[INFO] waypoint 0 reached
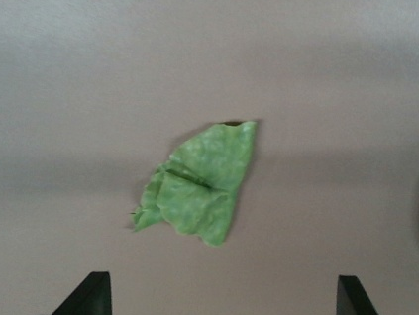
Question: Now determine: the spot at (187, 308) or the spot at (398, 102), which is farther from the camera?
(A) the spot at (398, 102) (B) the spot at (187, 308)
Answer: B

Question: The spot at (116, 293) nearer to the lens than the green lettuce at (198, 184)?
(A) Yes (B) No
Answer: B

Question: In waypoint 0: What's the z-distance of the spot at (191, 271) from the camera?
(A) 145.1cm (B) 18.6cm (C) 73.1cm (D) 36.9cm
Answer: D

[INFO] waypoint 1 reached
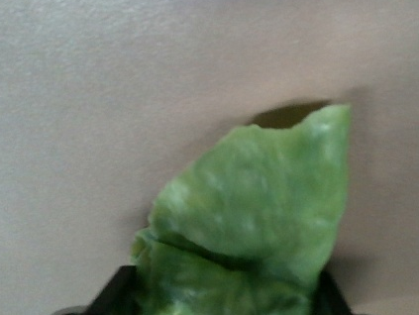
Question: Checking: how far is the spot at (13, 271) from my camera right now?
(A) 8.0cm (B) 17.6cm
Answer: B

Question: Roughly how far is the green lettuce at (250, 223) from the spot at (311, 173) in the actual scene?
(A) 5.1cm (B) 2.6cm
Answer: B

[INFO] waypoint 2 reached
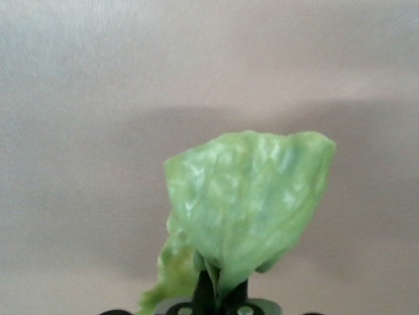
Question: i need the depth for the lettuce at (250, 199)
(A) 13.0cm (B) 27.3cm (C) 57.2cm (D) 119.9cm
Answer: A

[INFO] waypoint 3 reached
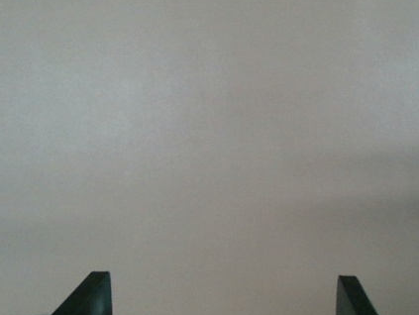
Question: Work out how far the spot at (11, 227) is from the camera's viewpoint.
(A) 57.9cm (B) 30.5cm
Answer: A

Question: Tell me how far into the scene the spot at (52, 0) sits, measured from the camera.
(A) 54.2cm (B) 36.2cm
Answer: A

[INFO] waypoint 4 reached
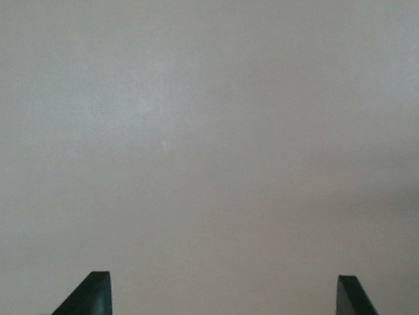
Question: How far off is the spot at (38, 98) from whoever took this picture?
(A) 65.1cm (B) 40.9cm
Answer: A

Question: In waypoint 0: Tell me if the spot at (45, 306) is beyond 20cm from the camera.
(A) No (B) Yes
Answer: B

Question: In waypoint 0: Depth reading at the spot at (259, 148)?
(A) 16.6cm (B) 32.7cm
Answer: B

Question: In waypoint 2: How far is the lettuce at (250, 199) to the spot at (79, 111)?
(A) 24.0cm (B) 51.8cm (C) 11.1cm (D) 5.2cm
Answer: C

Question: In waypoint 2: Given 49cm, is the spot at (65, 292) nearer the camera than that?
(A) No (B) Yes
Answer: B

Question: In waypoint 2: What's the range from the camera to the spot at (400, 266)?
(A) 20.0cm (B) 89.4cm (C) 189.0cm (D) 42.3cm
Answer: A

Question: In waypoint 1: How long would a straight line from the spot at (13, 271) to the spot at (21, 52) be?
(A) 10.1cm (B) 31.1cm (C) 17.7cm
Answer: A

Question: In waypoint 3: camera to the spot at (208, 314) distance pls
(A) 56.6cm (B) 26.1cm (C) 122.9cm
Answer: A

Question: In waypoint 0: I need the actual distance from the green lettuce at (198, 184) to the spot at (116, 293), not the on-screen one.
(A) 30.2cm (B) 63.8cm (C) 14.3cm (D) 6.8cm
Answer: C

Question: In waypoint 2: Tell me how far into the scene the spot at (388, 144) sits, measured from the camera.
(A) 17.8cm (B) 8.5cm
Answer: A

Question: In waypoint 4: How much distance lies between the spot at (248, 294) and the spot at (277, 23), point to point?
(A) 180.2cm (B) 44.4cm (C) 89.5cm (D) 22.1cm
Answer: B

